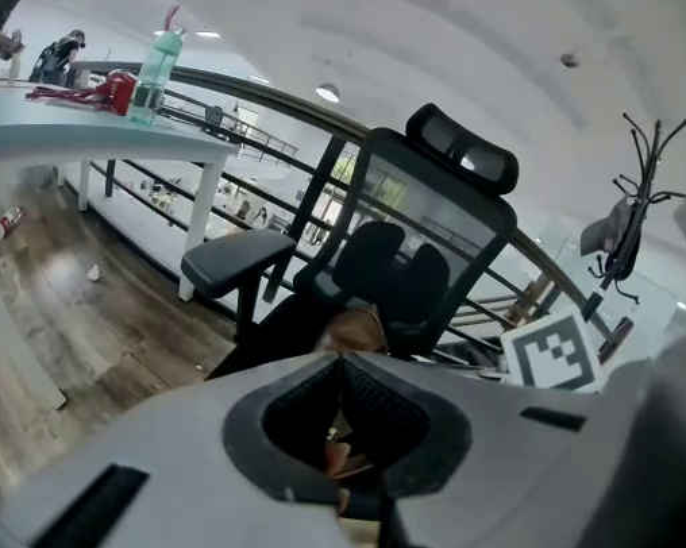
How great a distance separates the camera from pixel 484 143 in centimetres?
47.7

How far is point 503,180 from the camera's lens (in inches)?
18.10

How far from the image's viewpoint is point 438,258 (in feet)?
1.786

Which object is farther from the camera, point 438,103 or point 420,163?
point 438,103

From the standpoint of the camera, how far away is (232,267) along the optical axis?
243 millimetres

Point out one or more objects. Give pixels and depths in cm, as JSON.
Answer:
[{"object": "bag", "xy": [354, 332], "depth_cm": 45.7}]

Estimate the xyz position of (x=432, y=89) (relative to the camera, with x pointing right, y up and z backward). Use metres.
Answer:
(1.730, 3.359, -2.723)

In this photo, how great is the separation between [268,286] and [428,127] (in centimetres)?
89.1

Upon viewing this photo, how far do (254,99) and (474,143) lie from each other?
2.701 feet

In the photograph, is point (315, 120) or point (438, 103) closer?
point (315, 120)

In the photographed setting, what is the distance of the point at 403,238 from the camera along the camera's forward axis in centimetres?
54.2

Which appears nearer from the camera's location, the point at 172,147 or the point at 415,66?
the point at 172,147

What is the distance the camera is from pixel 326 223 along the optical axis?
2.627 feet

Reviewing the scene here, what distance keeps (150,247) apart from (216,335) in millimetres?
652

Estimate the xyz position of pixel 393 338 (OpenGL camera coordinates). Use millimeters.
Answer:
(152, -195, -604)

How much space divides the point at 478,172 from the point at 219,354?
3.802 ft

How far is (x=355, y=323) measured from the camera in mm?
480

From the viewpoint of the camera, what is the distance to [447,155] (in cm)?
49.1
